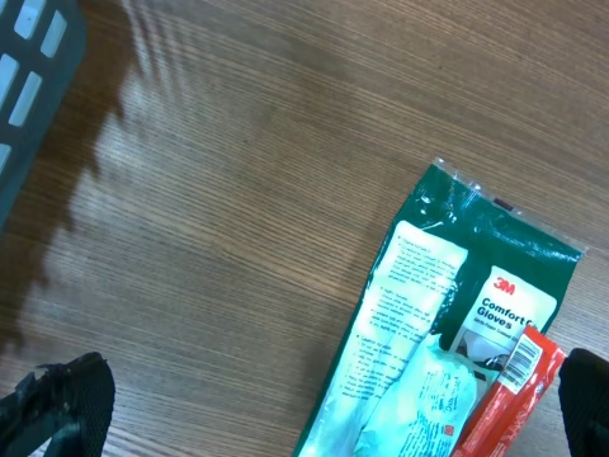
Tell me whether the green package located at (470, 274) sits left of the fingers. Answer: no
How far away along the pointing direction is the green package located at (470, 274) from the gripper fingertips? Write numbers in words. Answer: sixteen centimetres
